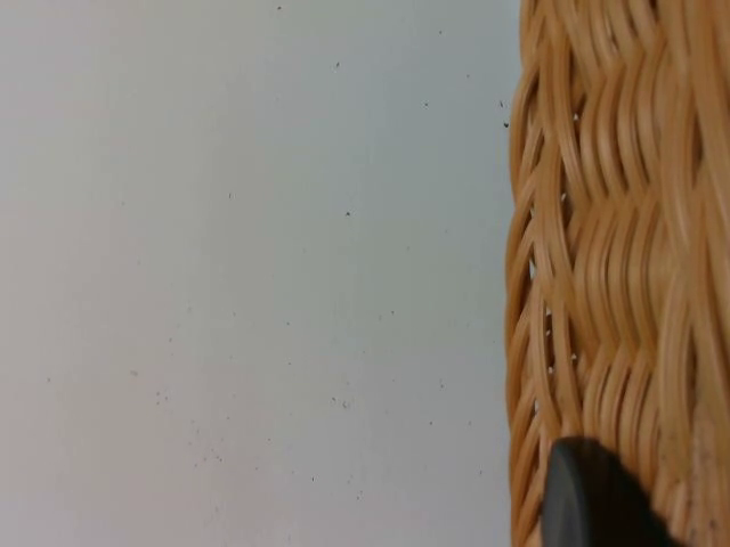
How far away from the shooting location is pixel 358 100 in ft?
1.023

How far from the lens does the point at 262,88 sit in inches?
11.62

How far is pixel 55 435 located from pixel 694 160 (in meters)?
0.233

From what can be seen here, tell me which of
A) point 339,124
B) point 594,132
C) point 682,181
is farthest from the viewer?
point 339,124

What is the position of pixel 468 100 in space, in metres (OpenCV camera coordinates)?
(0.047, -0.089, 0.335)

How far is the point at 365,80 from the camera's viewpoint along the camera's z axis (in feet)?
1.030

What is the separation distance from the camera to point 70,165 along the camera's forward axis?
0.262m

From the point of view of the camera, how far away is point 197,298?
0.277 metres

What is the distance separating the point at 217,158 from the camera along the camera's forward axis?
11.22 inches

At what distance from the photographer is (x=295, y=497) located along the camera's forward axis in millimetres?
288

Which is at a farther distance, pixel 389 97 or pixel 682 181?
pixel 389 97

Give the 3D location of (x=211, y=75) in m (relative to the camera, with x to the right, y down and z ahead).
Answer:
(-0.064, -0.086, 0.287)

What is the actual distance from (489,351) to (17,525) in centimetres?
20.5

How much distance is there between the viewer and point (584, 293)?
11.7cm

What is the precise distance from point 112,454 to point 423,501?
133 millimetres

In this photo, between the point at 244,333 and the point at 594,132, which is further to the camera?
the point at 244,333

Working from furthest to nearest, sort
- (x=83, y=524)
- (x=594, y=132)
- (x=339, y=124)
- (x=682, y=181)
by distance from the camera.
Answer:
(x=339, y=124) → (x=83, y=524) → (x=594, y=132) → (x=682, y=181)

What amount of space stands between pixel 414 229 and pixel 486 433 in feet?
0.330

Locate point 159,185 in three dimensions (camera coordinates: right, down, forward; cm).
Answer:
(-8.2, -4.0, 27.5)

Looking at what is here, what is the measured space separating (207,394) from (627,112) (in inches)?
8.19

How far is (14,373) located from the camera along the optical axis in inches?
9.82

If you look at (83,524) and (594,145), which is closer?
(594,145)

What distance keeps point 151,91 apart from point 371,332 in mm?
133
